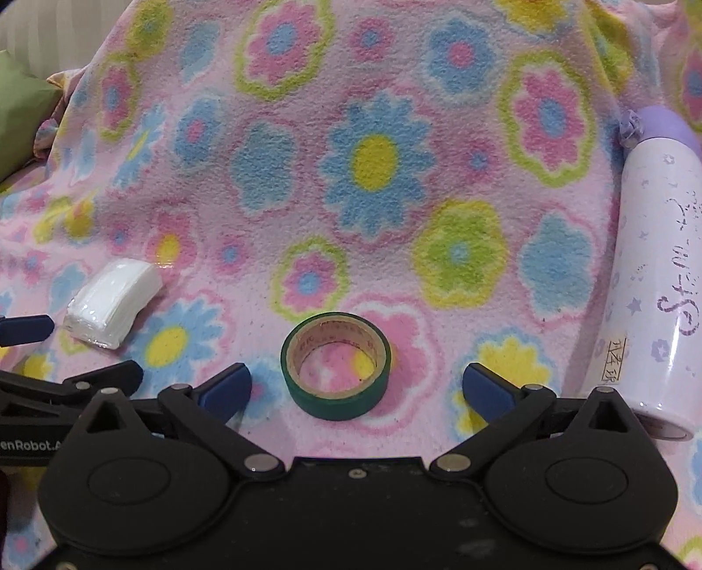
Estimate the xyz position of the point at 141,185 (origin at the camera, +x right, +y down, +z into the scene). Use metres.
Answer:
(-0.160, -0.076, 0.191)

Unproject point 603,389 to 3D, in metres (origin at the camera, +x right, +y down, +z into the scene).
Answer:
(0.072, 0.029, 0.074)

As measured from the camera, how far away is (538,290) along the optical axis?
15.3cm

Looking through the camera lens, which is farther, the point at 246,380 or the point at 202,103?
the point at 202,103

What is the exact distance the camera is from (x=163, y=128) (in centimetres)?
18.4

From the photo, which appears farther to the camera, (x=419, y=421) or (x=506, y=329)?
(x=506, y=329)

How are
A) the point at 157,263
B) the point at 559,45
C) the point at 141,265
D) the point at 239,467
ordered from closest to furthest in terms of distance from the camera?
the point at 239,467
the point at 559,45
the point at 141,265
the point at 157,263

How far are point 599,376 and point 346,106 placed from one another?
0.18 metres

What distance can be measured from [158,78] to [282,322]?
22.0 centimetres

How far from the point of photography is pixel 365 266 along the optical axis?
7.05 inches

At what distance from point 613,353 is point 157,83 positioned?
0.33 m

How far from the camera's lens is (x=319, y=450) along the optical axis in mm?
120

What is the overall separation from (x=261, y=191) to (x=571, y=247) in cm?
17.8

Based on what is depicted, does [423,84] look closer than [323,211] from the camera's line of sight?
Yes

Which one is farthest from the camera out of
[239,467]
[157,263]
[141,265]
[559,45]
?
[157,263]

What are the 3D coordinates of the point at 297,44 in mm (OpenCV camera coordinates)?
(-37, -143, 149)

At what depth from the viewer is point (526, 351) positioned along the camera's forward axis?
146 millimetres

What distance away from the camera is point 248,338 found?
16.3 cm

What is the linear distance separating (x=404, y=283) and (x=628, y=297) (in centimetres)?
11.3

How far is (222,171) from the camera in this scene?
7.18 inches

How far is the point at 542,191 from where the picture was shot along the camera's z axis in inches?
5.87

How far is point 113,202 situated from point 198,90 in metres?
0.11

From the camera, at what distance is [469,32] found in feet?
0.42
